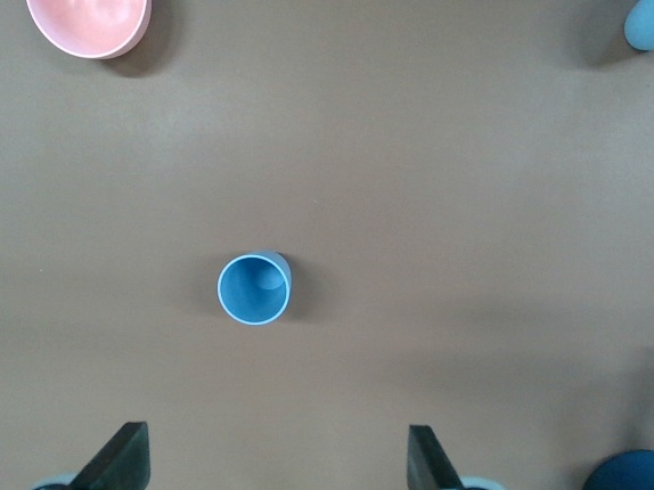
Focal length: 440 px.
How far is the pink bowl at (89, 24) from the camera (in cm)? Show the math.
Physical size ~ 11.6 cm
Edge pixels: (40, 29), (146, 29)
Size in the image = 146 - 40 = 106 px
Distance = focal length * physical size / size in the image = 440 * 11.6 / 106 = 48.2 cm
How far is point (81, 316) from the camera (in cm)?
61.3
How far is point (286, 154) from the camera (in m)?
0.551
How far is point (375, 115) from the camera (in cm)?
53.5
